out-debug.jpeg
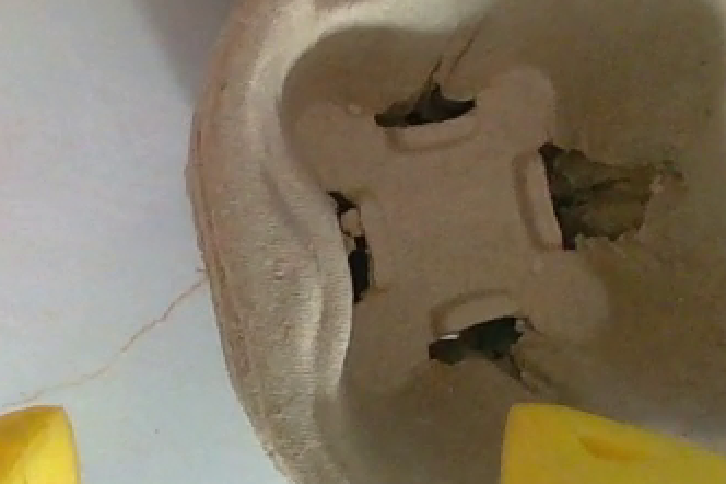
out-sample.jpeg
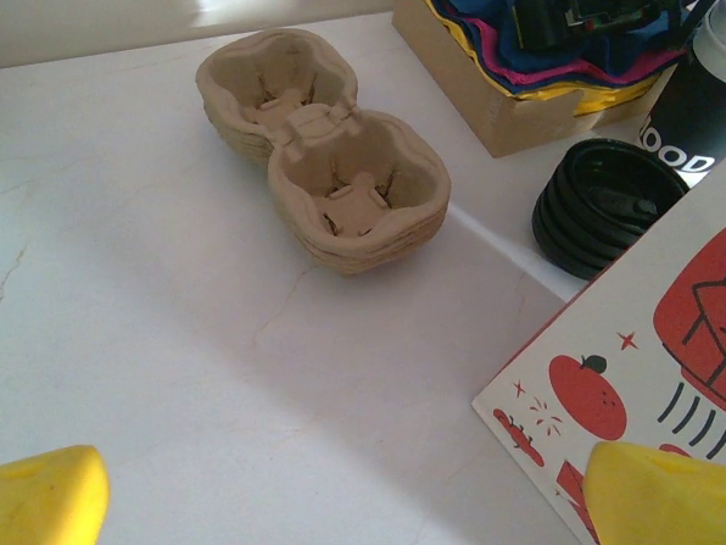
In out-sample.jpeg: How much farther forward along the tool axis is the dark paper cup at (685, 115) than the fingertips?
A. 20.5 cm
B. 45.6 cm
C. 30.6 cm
C.
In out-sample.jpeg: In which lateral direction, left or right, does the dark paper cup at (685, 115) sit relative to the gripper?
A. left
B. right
B.
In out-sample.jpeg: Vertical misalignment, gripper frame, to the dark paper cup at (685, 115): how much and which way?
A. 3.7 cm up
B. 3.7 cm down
A.
